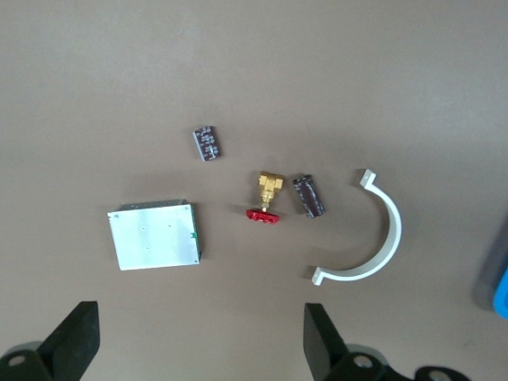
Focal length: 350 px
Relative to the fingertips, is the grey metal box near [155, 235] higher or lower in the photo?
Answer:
higher
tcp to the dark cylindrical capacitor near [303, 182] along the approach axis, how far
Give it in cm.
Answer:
36.0 centimeters
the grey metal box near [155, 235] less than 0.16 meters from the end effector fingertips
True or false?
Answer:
false
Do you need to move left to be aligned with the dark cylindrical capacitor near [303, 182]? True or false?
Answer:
false
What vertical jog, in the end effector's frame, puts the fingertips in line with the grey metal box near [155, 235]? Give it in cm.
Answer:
4.0 centimeters down
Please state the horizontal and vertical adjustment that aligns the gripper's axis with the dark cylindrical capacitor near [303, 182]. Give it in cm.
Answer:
12.9 centimeters to the right, 4.3 centimeters up
